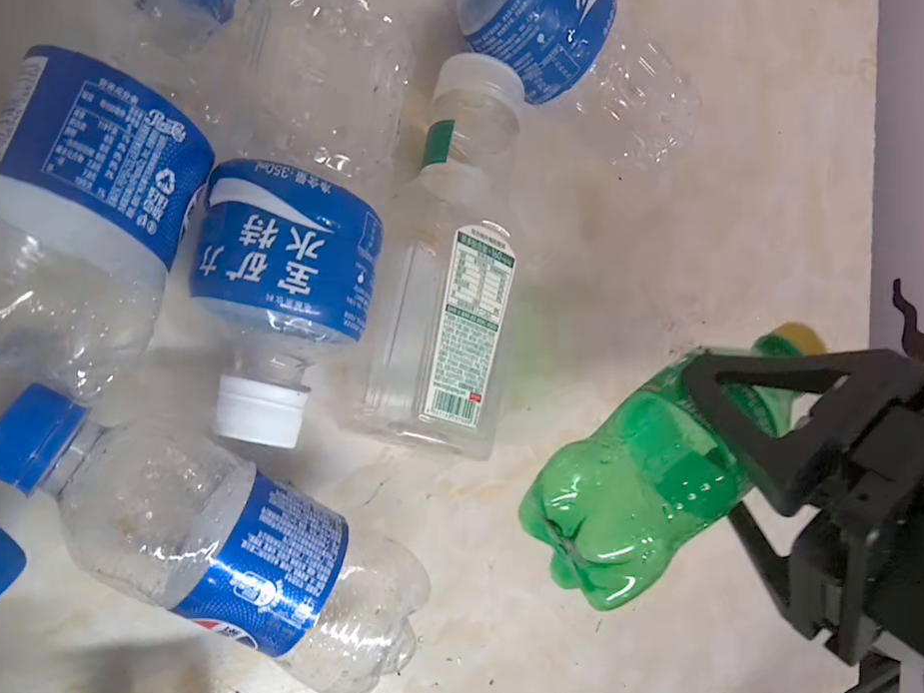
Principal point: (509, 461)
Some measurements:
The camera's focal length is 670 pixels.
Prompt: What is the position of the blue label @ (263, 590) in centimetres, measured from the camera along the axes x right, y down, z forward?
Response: (-9.0, 4.9, 23.1)

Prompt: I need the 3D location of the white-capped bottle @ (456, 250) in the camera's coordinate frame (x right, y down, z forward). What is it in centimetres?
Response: (-2.7, -7.1, 26.8)

